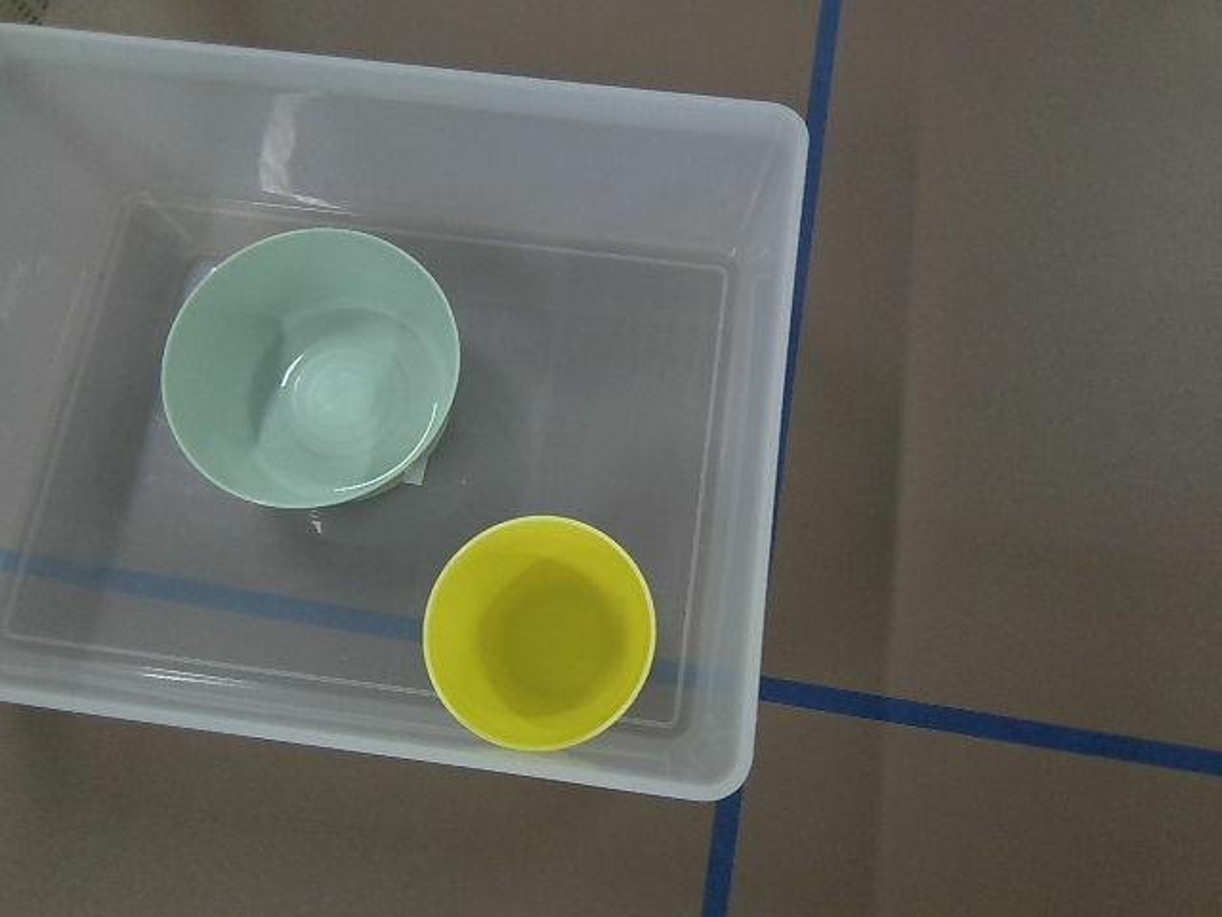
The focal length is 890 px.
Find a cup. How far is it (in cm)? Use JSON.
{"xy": [541, 635], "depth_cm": 37.0}
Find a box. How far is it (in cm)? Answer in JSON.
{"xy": [476, 115], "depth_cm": 34.4}
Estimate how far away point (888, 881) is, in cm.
34.9
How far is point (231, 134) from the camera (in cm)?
37.7
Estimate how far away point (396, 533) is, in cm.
38.5
